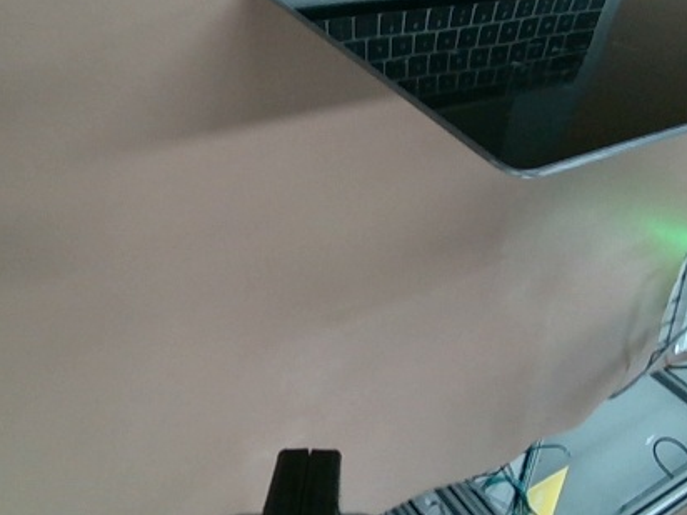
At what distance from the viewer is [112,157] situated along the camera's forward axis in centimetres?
35.3

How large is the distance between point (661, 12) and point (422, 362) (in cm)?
35.9

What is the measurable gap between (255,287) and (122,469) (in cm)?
17.0

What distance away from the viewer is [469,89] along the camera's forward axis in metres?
0.268

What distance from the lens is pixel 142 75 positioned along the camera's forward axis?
0.338 m

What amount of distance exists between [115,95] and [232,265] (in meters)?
0.140

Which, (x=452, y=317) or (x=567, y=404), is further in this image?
(x=567, y=404)

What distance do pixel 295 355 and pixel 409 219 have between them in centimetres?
13.9

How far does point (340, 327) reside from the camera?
52.2 centimetres

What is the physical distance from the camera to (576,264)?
0.659 metres

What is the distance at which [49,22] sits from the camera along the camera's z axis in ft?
0.993

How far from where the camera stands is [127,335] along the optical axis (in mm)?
419

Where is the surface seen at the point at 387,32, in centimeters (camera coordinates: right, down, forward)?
(2.1, -10.9, 30.8)

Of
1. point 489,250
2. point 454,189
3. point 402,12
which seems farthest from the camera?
point 489,250

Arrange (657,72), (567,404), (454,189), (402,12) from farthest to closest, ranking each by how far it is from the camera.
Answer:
1. (567,404)
2. (454,189)
3. (402,12)
4. (657,72)

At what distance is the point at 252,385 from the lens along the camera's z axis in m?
0.505

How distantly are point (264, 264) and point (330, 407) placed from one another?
183mm

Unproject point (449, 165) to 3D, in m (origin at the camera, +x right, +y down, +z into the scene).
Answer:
(0.081, -0.070, 0.491)

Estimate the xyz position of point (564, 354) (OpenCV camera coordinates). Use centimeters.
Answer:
(25.6, 11.2, 74.7)

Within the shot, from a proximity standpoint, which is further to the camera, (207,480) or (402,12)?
(207,480)

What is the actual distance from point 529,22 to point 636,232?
16.86 inches

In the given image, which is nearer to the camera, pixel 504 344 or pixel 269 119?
pixel 269 119

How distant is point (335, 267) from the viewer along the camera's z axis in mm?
484
